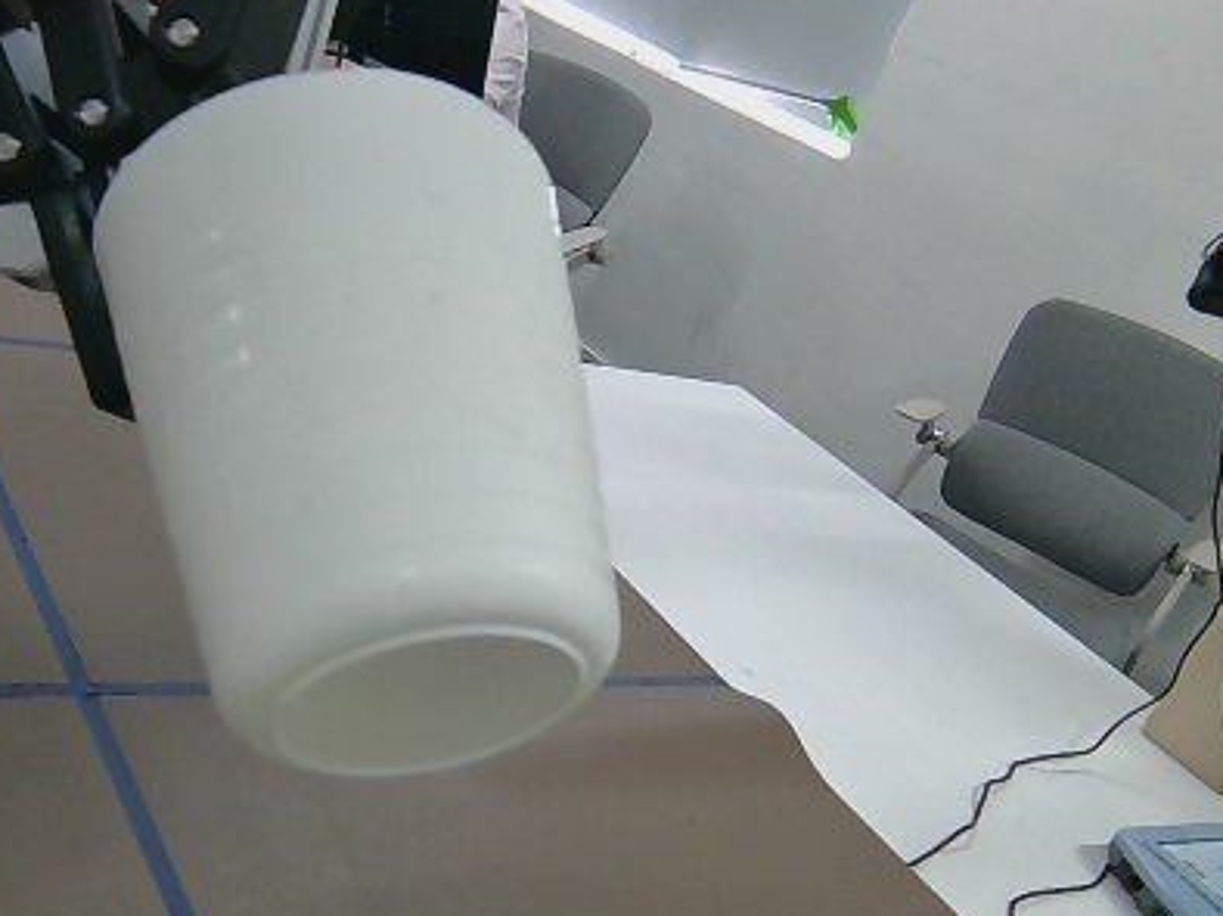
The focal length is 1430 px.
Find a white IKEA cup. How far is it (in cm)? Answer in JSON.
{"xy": [330, 265], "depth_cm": 20.0}
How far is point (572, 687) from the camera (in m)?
0.213
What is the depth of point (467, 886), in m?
0.630
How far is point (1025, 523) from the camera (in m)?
2.568
